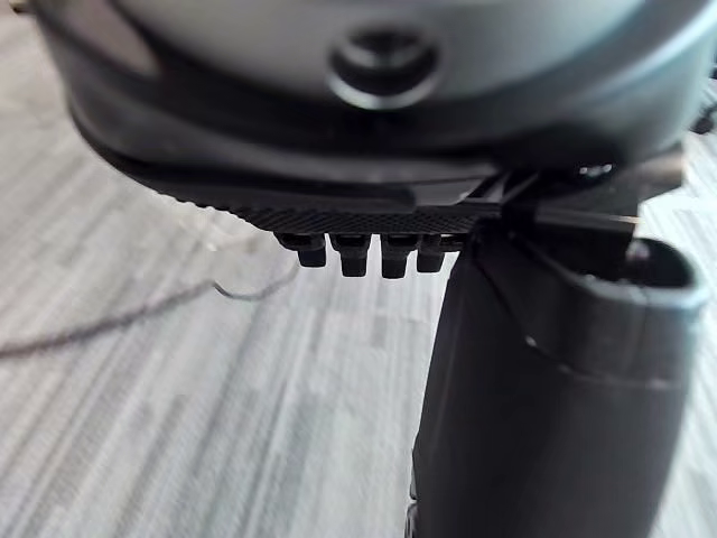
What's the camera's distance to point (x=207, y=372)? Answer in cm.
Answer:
64.9 centimetres
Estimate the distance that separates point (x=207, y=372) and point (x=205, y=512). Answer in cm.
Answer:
23.5 centimetres
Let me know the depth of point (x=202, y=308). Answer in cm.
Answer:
72.9 centimetres
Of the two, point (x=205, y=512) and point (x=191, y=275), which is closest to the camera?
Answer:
point (x=205, y=512)
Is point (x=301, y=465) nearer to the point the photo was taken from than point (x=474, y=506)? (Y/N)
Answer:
N
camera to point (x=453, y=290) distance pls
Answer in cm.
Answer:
7.4 centimetres
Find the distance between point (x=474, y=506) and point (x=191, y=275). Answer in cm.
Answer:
83.9 centimetres
